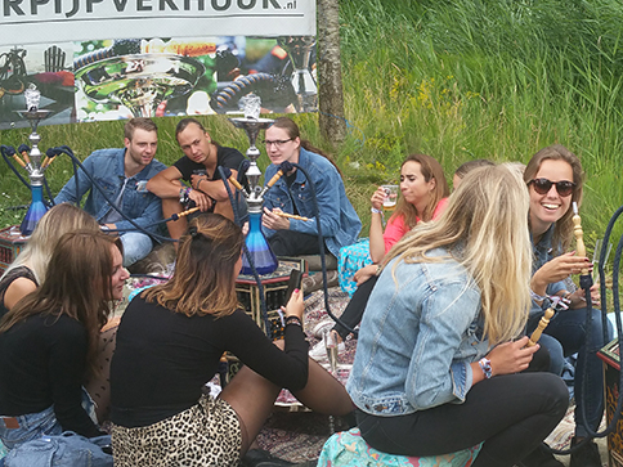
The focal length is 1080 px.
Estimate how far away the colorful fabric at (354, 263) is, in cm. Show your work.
Edges: (352, 244), (352, 296)
Physical size ≈ 28.2 cm
Size in the image = 296 − 244 = 52 px
Depth = focal length × physical size / size in the image = 1080 × 28.2 / 52 = 585.7 cm
